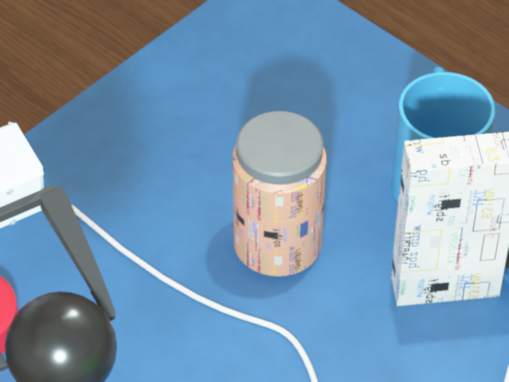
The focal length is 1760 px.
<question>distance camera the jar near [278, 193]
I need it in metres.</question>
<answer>About 1.5 metres.</answer>
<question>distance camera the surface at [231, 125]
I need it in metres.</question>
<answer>About 1.7 metres.</answer>
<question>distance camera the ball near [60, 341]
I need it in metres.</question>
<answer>About 1.0 metres.</answer>
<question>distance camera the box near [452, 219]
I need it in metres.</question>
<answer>About 1.5 metres.</answer>
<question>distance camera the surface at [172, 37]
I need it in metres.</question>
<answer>About 1.8 metres.</answer>
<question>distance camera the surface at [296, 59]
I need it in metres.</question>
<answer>About 1.7 metres.</answer>
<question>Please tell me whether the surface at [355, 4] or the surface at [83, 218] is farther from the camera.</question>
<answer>The surface at [355, 4].</answer>
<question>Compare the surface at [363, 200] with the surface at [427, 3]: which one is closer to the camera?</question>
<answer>The surface at [363, 200].</answer>
